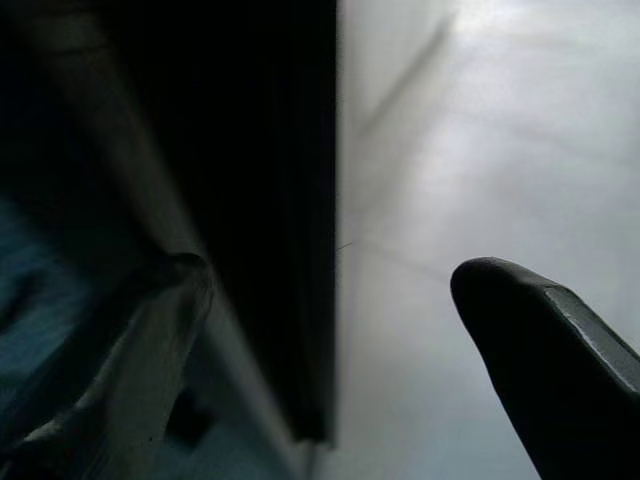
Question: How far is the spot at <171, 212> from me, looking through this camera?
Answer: 9.6cm.

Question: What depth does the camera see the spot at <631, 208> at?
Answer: 88.9cm.

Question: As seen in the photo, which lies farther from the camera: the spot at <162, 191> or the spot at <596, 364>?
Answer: The spot at <162, 191>.

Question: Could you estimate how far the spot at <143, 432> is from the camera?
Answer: 6.6cm.

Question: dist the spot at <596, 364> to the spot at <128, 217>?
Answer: 9.2cm.

